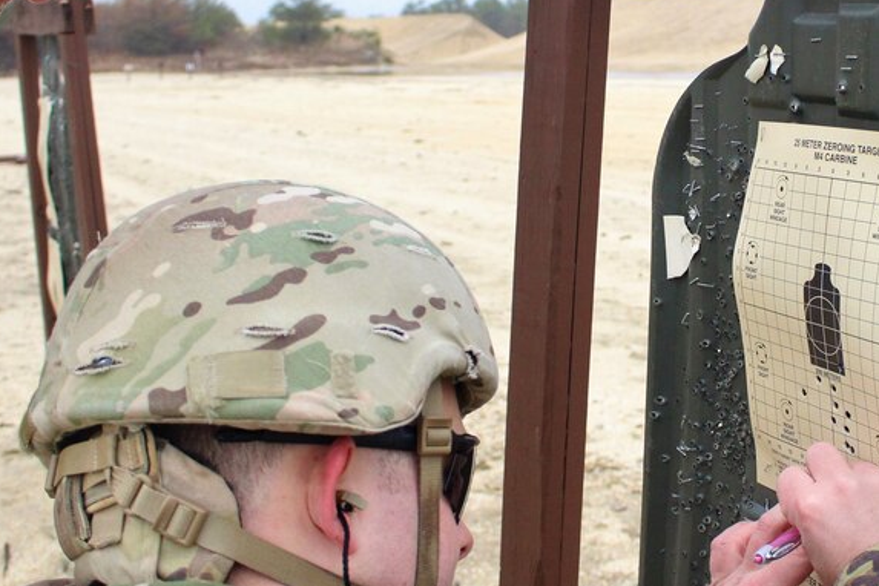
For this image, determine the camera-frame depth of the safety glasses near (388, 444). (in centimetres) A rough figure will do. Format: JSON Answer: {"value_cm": 105}
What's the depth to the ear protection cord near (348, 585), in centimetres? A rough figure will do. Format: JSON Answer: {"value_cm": 103}
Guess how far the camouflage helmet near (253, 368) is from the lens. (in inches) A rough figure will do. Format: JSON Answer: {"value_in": 40}
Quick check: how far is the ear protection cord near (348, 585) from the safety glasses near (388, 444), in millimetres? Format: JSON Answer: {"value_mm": 81}
